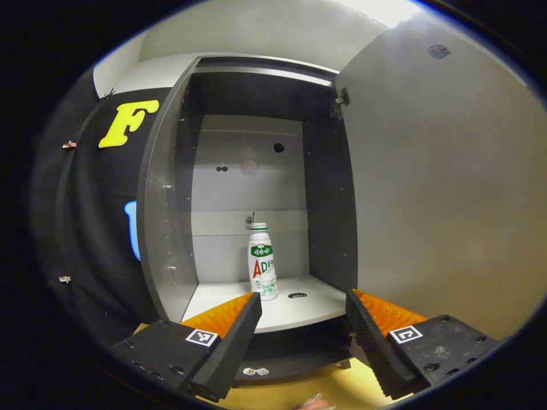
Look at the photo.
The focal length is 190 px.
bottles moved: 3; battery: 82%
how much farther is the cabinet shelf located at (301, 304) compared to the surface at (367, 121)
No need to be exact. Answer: Approximately 83 millimeters.
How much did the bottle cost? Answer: I can't tell the bottle's price from the photo.
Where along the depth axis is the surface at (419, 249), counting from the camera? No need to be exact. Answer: Approximately 174 millimeters.
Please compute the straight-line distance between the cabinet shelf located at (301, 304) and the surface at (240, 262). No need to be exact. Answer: Approximately 254 millimeters.
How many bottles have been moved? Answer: 3 bottles.
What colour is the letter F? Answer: Yellow.
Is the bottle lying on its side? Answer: No, the bottle is standing upright.
